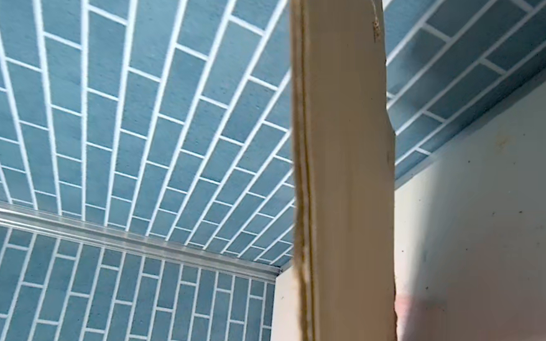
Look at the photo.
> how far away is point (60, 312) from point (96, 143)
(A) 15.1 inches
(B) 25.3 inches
(A) 15.1 inches
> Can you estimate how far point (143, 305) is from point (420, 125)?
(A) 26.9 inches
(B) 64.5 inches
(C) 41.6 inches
(A) 26.9 inches
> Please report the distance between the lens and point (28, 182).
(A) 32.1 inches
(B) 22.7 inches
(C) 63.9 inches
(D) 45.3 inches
(A) 32.1 inches
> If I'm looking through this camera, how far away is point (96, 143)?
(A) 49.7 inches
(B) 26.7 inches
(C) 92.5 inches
(B) 26.7 inches
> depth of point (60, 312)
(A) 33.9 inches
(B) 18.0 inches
(A) 33.9 inches
